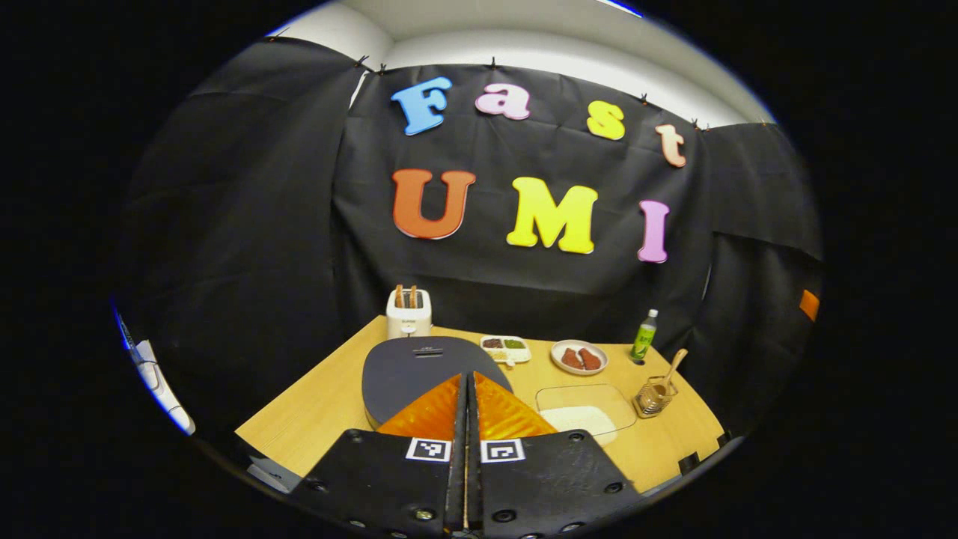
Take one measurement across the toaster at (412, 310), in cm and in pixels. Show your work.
Physical size ~ 11.2 cm
Edge pixels: (386, 312), (431, 309)
Apparent size = sqrt((431 - 386)**2 + (312 - 309)**2) = 45 px
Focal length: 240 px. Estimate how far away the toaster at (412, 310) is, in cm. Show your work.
Distance from the camera = focal length * physical size / apparent size = 240 * 11.2 / 45 = 59.7 cm
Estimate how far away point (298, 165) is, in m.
0.571
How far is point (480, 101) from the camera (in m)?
0.681
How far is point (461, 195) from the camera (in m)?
0.777
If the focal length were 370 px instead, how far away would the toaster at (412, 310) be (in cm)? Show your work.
Distance from the camera = focal length * physical size / apparent size = 370 * 11.2 / 45 = 92.1 cm
